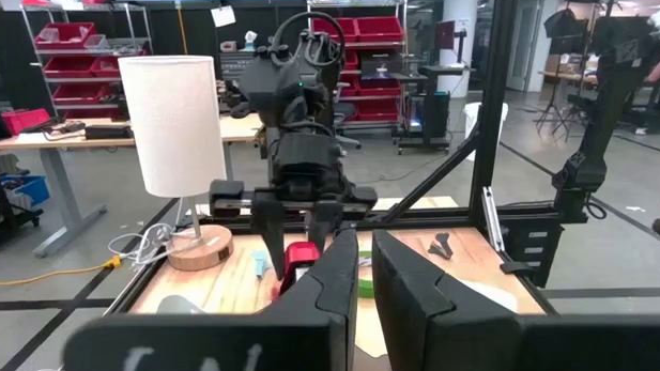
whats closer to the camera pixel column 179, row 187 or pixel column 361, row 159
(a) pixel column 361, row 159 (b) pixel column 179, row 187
(b) pixel column 179, row 187
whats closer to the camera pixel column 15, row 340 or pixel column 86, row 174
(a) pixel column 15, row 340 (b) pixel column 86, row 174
(a) pixel column 15, row 340
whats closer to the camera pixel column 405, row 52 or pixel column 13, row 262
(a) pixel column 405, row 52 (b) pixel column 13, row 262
(b) pixel column 13, row 262
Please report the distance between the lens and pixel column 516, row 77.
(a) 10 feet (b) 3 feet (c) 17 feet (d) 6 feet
(c) 17 feet
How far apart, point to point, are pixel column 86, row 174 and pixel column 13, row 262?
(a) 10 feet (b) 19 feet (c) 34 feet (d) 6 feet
(d) 6 feet
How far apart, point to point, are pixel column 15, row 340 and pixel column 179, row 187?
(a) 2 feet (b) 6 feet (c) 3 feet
(b) 6 feet
